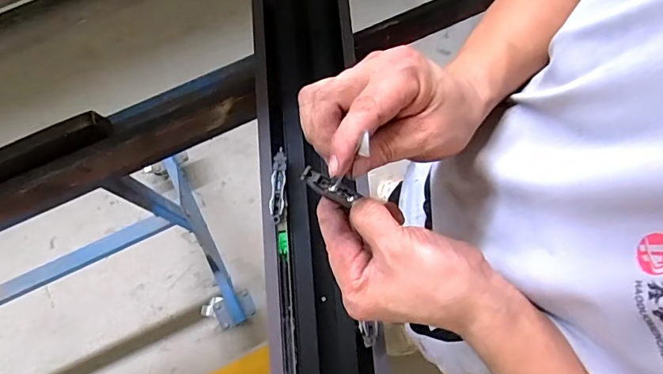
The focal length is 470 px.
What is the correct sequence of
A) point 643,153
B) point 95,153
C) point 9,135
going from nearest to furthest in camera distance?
point 643,153
point 95,153
point 9,135

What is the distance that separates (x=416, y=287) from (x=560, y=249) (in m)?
0.101

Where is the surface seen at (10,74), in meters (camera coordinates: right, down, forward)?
(-1.112, -0.388, 1.637)

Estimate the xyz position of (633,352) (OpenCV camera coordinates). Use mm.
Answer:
(174, 95, 272)

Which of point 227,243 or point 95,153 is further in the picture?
point 227,243

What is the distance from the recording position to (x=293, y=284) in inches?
23.51

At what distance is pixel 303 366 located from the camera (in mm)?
582

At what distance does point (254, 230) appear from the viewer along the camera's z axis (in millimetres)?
1514

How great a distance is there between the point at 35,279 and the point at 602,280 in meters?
1.221

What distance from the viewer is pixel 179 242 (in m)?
1.474

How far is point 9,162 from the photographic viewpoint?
25.79 inches

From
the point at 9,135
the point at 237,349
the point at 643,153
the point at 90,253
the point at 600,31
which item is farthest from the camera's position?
the point at 9,135

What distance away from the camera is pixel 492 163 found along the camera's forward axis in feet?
1.216

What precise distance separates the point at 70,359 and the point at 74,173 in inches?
39.13

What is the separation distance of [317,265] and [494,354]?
12.83 inches

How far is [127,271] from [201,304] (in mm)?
253

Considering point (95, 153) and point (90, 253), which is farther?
point (90, 253)

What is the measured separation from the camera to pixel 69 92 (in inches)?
65.48

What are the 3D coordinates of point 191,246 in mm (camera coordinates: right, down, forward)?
(-439, 184, 1477)

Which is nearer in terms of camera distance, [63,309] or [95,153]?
[95,153]

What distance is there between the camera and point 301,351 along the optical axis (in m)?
0.583

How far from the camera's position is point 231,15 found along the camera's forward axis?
172.5 cm

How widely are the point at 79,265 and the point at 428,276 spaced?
108.9 cm
